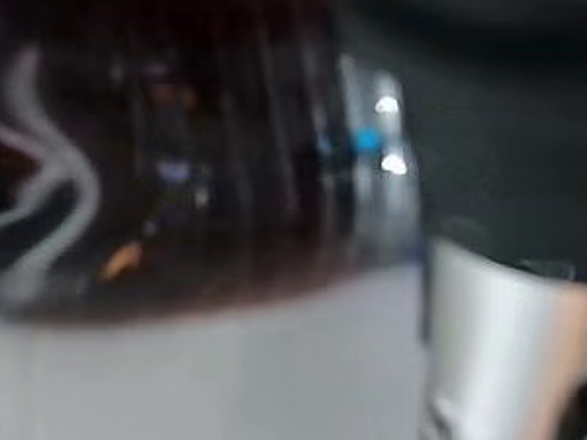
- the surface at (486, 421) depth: 8.4 cm.
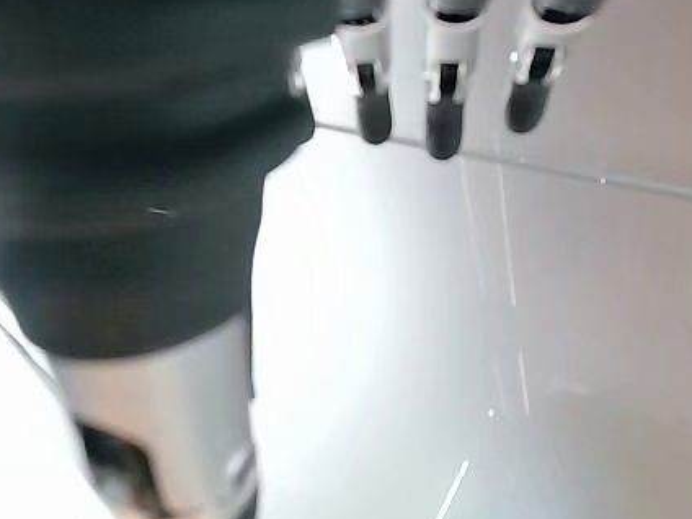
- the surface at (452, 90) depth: 16.6 cm.
